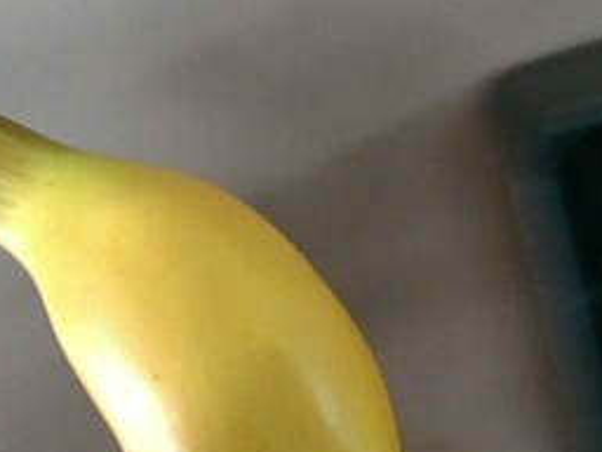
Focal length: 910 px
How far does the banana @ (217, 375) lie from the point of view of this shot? Its depth is about 0.128 meters.
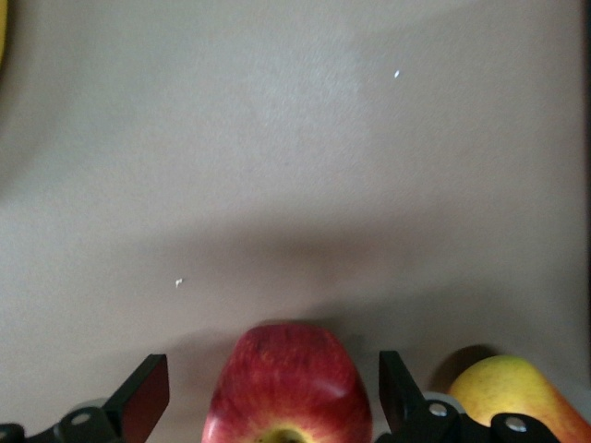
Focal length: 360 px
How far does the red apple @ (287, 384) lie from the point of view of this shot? Its depth is about 0.126 meters.
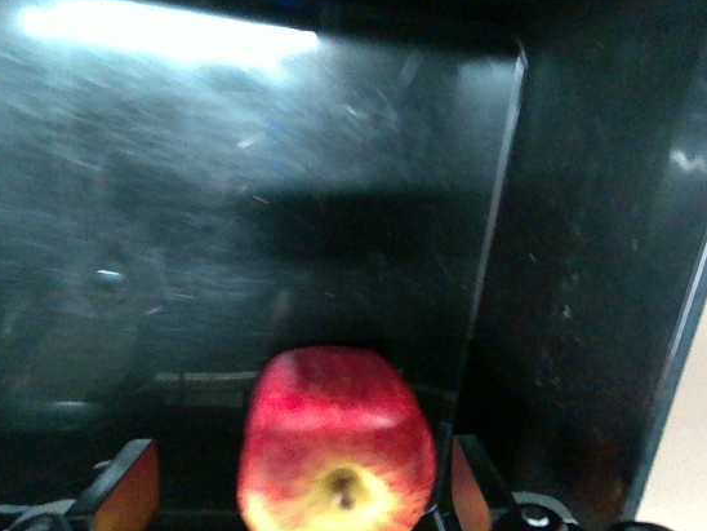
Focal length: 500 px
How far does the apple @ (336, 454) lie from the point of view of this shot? Its depth is about 0.156 meters.
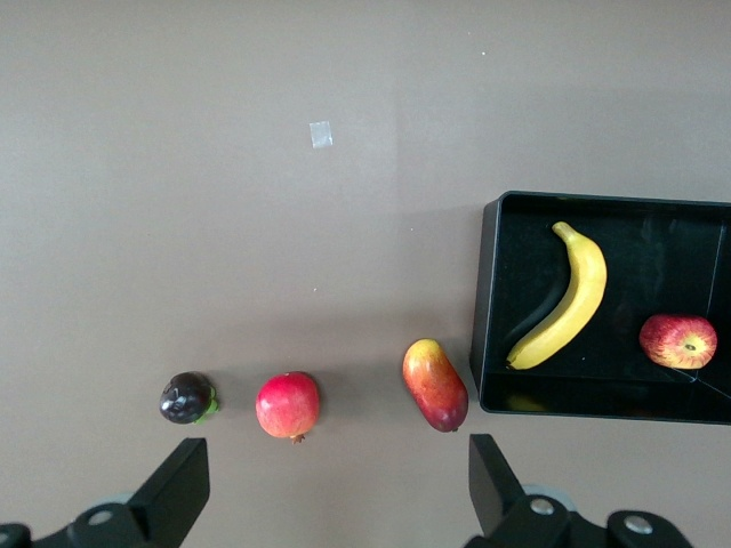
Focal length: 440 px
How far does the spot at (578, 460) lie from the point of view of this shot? Its depth is about 0.599 meters.
